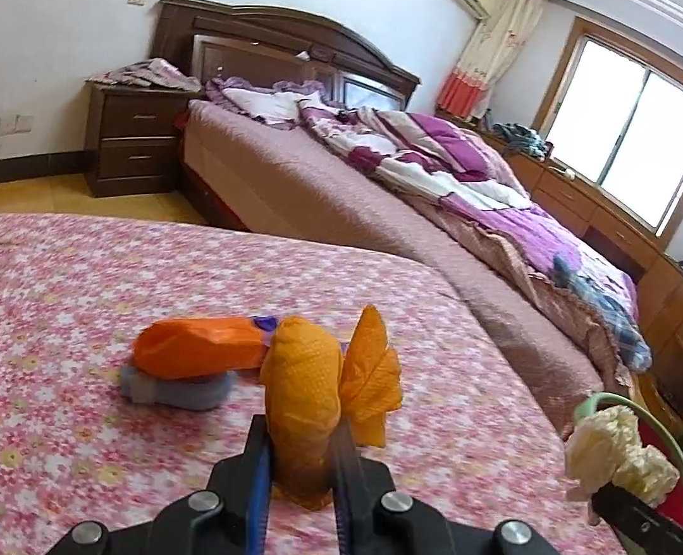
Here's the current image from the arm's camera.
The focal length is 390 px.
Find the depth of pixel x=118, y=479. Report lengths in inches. About 6.1 in
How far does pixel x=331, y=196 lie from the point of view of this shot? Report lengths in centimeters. About 108.0 cm
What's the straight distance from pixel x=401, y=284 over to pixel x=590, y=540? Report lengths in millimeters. About 338 mm
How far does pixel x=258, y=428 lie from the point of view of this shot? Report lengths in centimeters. About 10.4 cm
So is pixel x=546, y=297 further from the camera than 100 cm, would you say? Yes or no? No
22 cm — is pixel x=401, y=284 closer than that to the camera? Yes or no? No
